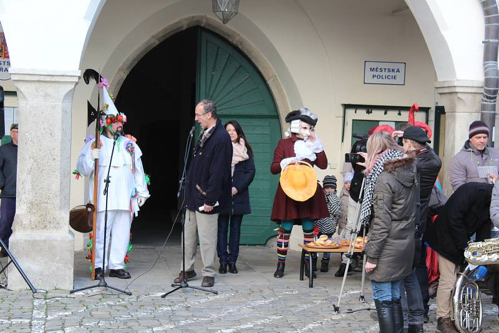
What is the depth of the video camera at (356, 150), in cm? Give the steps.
Endpoints: (359, 133), (353, 166)
Actual span ≈ 32.1 cm
Span in pixels = √((359 - 353)² + (166 - 133)²) = 34 px
Focal length ≈ 760 px
Depth = focal length · actual span / span in pixels = 760 · 32.1 / 34 = 717.5 cm
